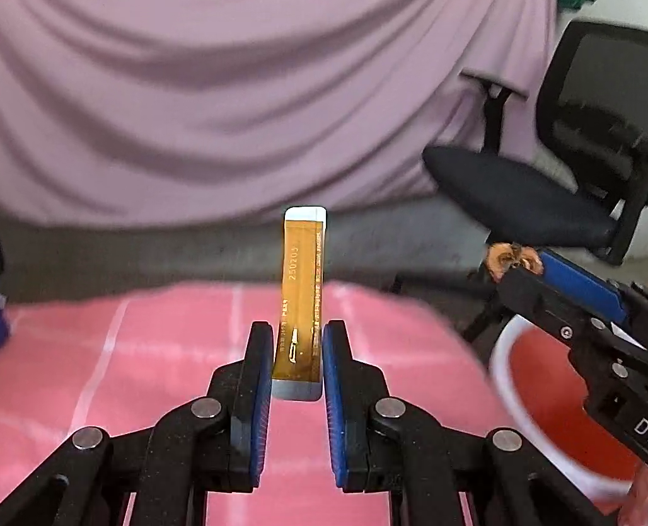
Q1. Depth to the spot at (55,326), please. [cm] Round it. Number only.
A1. 26

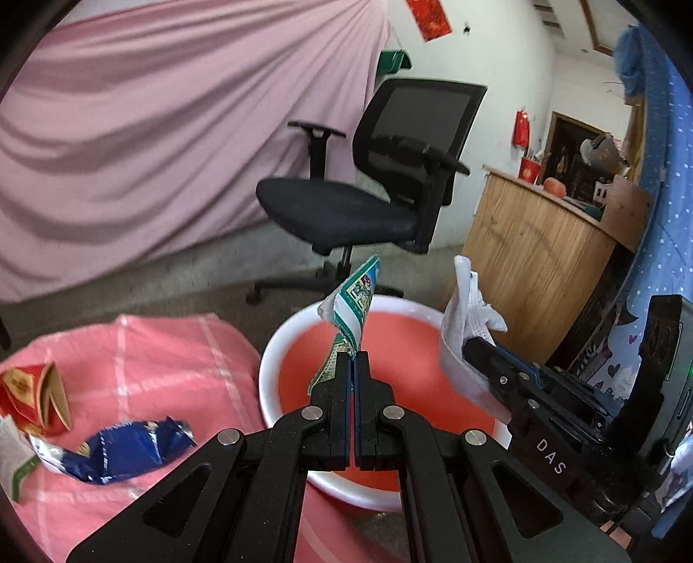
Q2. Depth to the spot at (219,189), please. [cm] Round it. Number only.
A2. 77

